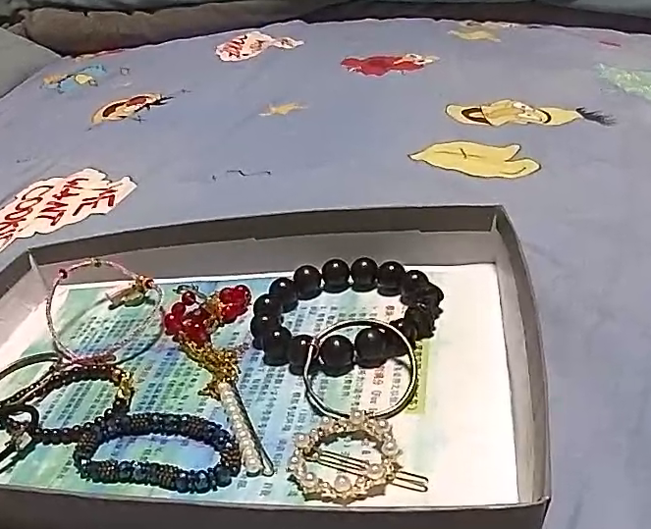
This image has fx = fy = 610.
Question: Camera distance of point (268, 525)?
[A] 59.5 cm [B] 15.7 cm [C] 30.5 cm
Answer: [B] 15.7 cm

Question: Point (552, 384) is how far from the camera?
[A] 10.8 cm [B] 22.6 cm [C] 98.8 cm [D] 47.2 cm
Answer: [B] 22.6 cm

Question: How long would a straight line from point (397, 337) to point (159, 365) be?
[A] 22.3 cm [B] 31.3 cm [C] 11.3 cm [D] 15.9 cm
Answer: [C] 11.3 cm

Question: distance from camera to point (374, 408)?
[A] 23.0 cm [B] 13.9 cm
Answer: [A] 23.0 cm

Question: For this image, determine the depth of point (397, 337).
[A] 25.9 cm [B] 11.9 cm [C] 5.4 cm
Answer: [A] 25.9 cm

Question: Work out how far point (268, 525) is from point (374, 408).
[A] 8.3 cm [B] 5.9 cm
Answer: [A] 8.3 cm

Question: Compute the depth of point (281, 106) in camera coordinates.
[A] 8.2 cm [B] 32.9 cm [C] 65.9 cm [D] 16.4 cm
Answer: [C] 65.9 cm

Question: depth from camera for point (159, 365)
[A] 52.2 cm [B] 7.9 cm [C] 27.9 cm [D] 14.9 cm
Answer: [C] 27.9 cm

